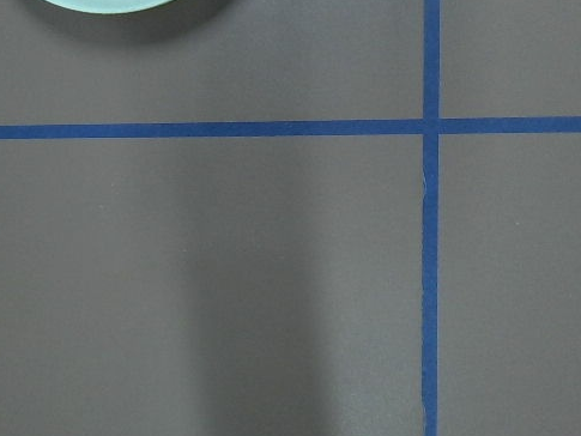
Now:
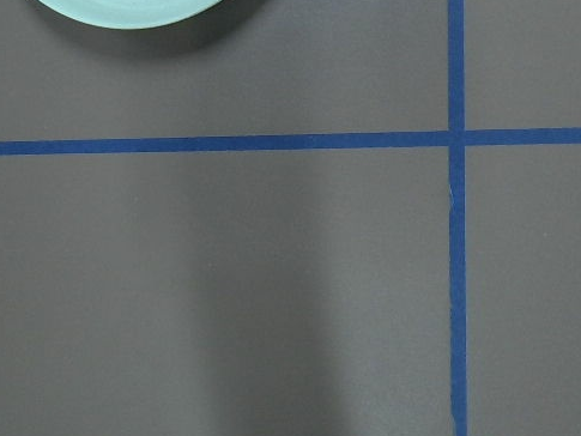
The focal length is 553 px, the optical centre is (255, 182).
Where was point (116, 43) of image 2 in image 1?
[97, 29]
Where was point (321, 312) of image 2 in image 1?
[296, 297]
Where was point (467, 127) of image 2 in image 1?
[441, 116]
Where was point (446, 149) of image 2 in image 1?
[420, 137]
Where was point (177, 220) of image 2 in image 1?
[155, 206]
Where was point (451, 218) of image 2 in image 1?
[424, 206]
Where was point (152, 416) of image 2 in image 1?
[127, 400]
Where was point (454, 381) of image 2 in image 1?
[426, 368]
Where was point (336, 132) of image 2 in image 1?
[312, 119]
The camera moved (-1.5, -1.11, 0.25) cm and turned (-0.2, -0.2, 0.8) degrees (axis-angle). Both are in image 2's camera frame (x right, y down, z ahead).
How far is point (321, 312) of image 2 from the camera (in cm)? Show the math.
Match in image 1: (296, 297)
Lens distortion: small
Without the rotation = (296, 297) rotated by (0.2, 0.2, -0.8) degrees = (299, 294)
Disparity in x = 299 - 321 = -22 px
Pixels from centre = 299 - 255 = 44 px
Depth = (focal length * move right - pixels from centre * move ahead) / disparity = (553 * (-1.5) - 44 * 0.25) / (-22) = (-829.5 - 11) / (-22) = -840.5 / (-22) = 38.2 cm
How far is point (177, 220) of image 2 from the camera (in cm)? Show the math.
Match in image 1: (155, 206)
Lens distortion: small
Without the rotation = (155, 206) rotated by (0.2, 0.2, -0.8) degrees = (157, 205)
Disparity in x = 157 - 177 = -20 px
Pixels from centre = 157 - 255 = -98 px
Depth = (focal length * move right - pixels from centre * move ahead) / disparity = (553 * (-1.5) - (-98) * 0.25) / (-20) = (-829.5 - (-24.5)) / (-20) = -805 / (-20) = 40.2 cm
